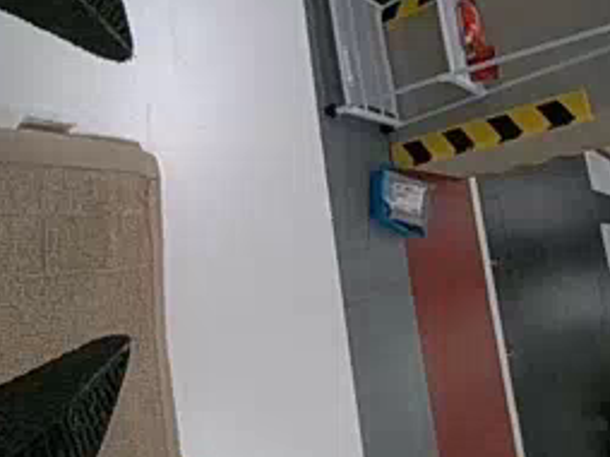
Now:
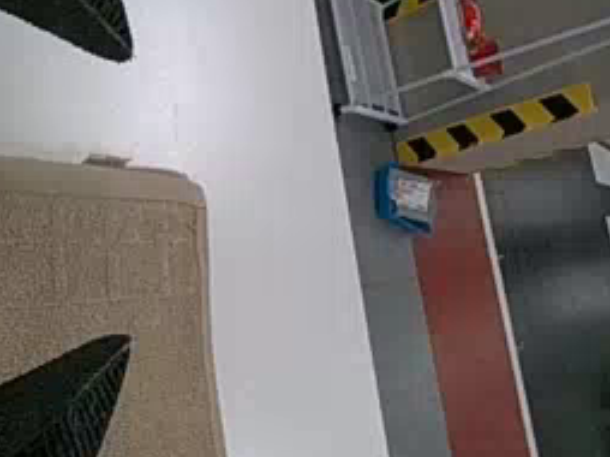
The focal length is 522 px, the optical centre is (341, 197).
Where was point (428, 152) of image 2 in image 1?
[424, 155]
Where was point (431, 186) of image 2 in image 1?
[425, 189]
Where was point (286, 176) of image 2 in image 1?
[267, 180]
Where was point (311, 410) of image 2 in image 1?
[285, 423]
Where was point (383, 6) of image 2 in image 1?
[382, 6]
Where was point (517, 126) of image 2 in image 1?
[514, 131]
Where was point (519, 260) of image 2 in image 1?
[512, 266]
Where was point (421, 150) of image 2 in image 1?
[417, 153]
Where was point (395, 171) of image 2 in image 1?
[389, 174]
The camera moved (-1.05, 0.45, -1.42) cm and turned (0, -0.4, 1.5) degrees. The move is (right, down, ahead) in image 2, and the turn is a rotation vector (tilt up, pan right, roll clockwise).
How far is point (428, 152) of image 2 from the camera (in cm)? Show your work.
Match in image 1: (424, 155)
Lens distortion: small
With the camera's turn undone = (424, 155) rotated by (0, 0.4, -1.5) degrees = (427, 153)
Disparity in x = 427 - 428 = -1 px, too small to triangulate
Depth by eye ~ 219.1 cm
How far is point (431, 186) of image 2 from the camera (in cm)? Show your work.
Match in image 1: (425, 189)
Lens distortion: small
With the camera's turn undone = (425, 189) rotated by (0, 0.4, -1.5) degrees = (429, 187)
Disparity in x = 429 - 431 = -2 px, too small to triangulate
Depth by eye ~ 208.4 cm
